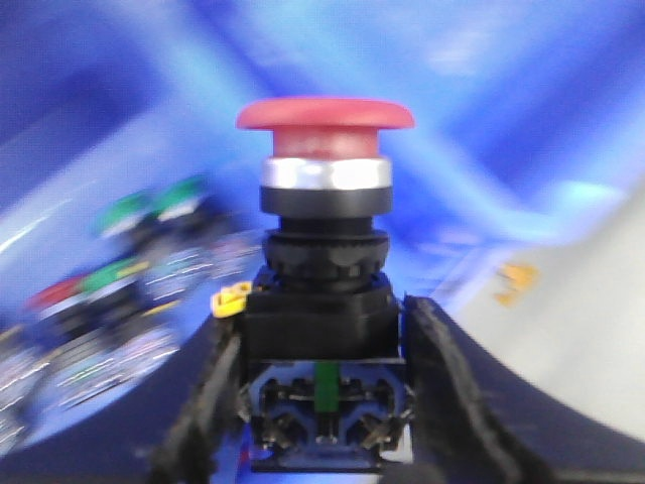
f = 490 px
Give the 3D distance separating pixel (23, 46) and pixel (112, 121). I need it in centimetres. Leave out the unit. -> 8.0
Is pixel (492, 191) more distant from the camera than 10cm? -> yes
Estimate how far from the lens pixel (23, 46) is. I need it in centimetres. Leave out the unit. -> 32.4
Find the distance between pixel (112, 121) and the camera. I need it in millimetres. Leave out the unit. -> 390
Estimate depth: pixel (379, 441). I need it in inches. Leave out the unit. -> 4.1
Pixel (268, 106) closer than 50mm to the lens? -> no
